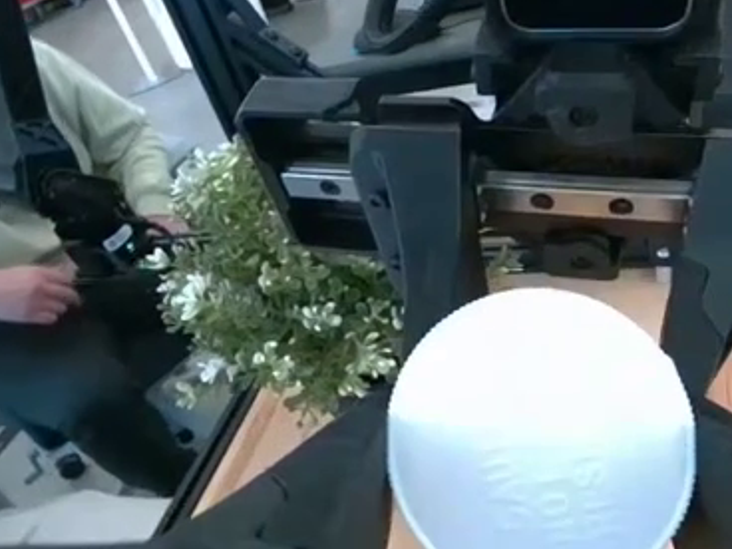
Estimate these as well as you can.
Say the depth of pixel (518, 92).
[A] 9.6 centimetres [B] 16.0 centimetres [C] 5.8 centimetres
B
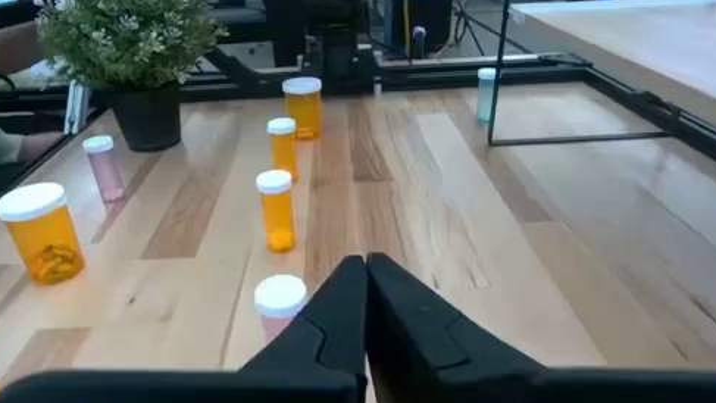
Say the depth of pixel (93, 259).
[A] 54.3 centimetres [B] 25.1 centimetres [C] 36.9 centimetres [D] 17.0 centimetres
C
